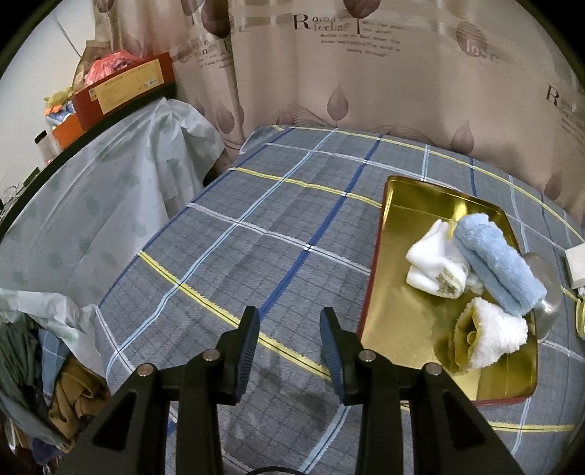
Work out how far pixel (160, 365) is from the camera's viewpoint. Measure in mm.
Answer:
173 millimetres
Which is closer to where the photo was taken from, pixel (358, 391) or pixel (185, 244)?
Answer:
Pixel (358, 391)
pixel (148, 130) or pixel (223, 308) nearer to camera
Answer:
Pixel (223, 308)
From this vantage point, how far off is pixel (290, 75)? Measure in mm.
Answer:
409 millimetres
